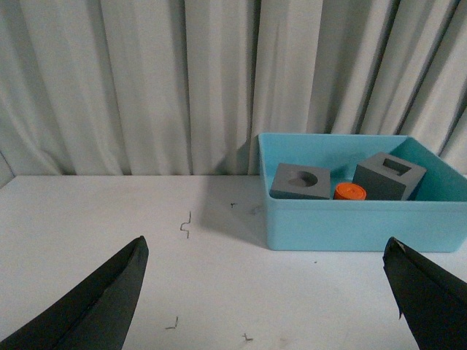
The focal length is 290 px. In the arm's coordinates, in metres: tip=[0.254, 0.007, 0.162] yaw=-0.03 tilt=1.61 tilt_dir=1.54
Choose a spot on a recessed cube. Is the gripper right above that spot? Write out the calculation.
Recessed cube: at (295, 181)
Going straight down, the gripper lands: below the image
Offset right in the image ≈ 0.103 m
Offset up in the image ≈ 0.346 m
Image right, in the arm's axes = (cos(yaw), sin(yaw)) = (cos(-0.03), sin(-0.03)) = (1.000, -0.030)
Image up, in the arm's axes = (-sin(yaw), cos(yaw)) = (0.030, 1.000)
Move = offset right · image right + offset up · image up = 0.103 · (1.000, -0.030) + 0.346 · (0.030, 1.000) = (0.113, 0.343) m
Goal = tip + move = (0.254, 0.007) + (0.113, 0.343) = (0.367, 0.350) m
Distance to move = √(0.113² + 0.343²) = 0.361 m
Lined up (within 0.02 m)? 0.361 ≥ 0.02, so no
